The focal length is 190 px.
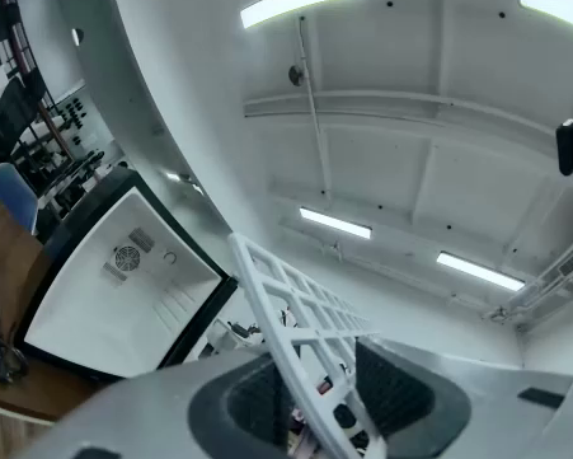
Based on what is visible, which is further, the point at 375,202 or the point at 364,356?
the point at 375,202

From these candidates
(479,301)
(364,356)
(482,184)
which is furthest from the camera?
(479,301)

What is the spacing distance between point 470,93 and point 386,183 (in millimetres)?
1489

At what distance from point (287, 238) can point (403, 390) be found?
14.631 ft

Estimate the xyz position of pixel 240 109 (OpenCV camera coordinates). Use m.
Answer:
(-0.791, -1.896, 2.904)

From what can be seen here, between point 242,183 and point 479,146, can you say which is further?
point 242,183

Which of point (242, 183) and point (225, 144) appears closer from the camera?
point (225, 144)

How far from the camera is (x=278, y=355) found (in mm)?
77

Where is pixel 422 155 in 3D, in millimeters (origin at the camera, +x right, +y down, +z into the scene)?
(1513, -897, 1793)

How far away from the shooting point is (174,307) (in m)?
0.59

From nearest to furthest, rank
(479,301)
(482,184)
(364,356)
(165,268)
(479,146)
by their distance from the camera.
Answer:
1. (364,356)
2. (165,268)
3. (479,146)
4. (482,184)
5. (479,301)

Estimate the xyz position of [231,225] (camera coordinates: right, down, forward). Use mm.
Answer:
(-1012, -75, 3626)

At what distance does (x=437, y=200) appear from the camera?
196.4cm

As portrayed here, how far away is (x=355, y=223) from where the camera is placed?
8.036ft

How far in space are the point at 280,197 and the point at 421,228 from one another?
8.305 ft

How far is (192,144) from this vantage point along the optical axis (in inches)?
103.41

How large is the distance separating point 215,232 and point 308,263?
235.3cm

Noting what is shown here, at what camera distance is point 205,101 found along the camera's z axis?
2479mm

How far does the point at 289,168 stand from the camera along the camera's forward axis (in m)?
3.37

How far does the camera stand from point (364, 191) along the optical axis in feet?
8.87

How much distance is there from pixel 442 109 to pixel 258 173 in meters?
3.05

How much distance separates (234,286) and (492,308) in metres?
3.77

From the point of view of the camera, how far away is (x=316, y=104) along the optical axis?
2250mm
